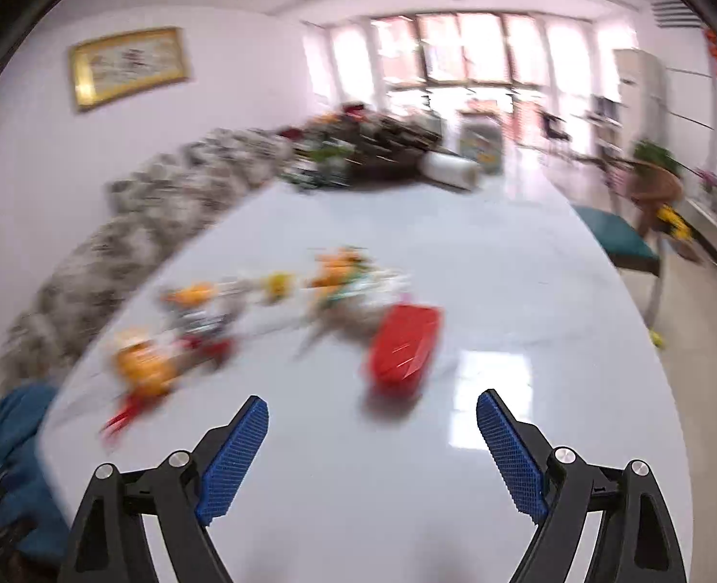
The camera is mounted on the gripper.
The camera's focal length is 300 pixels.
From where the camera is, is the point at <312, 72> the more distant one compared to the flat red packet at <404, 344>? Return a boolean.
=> true
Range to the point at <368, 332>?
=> approximately 0.278m
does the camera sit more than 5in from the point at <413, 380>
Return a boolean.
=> true
